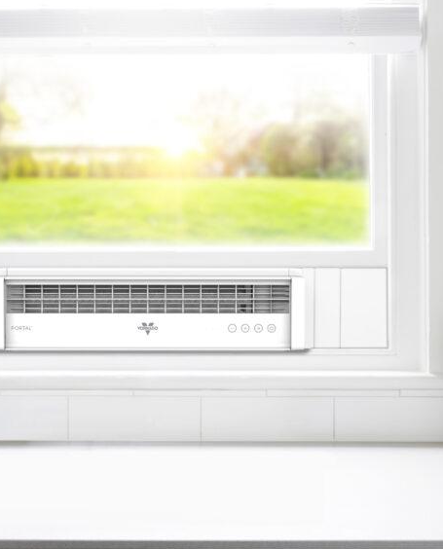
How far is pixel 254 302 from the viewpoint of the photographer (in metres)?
1.50

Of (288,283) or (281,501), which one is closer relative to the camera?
(281,501)

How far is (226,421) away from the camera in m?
1.44

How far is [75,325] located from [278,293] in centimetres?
52

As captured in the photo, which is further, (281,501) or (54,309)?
(54,309)

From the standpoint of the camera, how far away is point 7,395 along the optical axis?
146 cm

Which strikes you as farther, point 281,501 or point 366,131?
point 366,131

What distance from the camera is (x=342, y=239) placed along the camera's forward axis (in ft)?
5.13

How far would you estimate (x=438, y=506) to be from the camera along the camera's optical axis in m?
1.00

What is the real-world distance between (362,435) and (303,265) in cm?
45

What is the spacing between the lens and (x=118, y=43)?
146 cm

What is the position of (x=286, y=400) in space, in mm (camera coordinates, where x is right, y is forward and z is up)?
(159, 1443, -307)

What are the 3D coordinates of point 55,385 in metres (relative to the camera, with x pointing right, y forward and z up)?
(-0.40, 1.46, -0.27)

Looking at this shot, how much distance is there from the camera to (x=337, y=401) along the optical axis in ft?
4.72

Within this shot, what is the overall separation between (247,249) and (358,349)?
0.39 metres

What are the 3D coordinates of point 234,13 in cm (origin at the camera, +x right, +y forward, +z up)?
(3, 143, 63)

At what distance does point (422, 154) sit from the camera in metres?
1.48

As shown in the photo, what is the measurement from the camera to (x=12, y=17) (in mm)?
1454

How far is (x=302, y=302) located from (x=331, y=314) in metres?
0.09

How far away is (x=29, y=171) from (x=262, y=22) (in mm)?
713

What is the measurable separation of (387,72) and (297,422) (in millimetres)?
925
